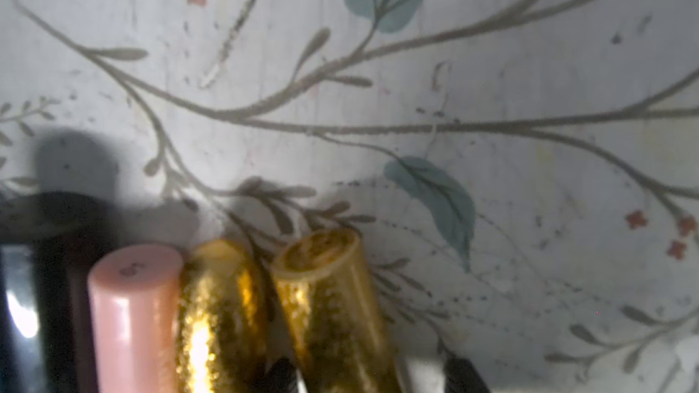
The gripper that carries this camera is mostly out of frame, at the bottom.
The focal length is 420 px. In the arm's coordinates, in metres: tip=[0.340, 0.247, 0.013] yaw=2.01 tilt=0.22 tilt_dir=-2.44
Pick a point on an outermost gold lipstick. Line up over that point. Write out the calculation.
Outermost gold lipstick: at (342, 330)
Going straight down, the gripper lands at: (379, 385)
Gap right in the picture ≈ -0.007 m
Gap up in the picture ≈ 0.022 m
Picture right, in the arm's axes = (cos(yaw), sin(yaw)) = (cos(2.01), sin(2.01)) = (-0.425, 0.905)
Picture up, in the arm's axes = (-sin(yaw), cos(yaw)) = (-0.905, -0.425)
Move = gap right * picture right + gap up * picture up = -0.007 * (-0.425, 0.905) + 0.022 * (-0.905, -0.425) = (-0.017, -0.016) m
Goal = tip + move = (0.340, 0.247) + (-0.017, -0.016) = (0.323, 0.231) m
Distance to move = sqrt((-0.017)^2 + (-0.016)^2) = 0.023 m
Lined up to begin with (within 0.02 m)? 0.023 >= 0.02, so no
